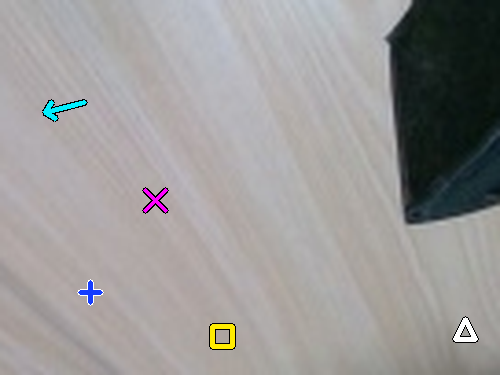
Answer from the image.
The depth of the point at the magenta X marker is 264 mm.
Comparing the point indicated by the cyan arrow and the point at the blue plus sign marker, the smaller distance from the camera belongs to the point indicated by the cyan arrow.
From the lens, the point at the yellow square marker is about 330 mm away.
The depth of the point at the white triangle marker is 400 mm.
